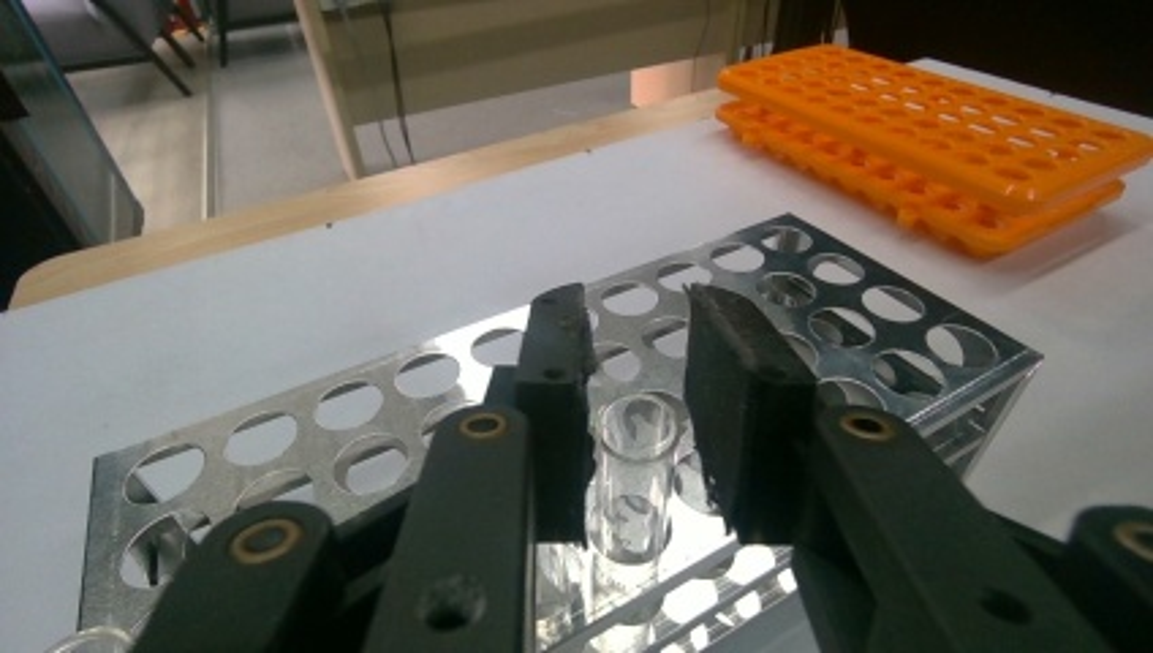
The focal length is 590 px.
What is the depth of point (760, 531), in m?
0.085
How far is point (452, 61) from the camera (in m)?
1.420
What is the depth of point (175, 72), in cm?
310.2
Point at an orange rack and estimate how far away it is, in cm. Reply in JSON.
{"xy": [985, 167], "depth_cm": 31.1}
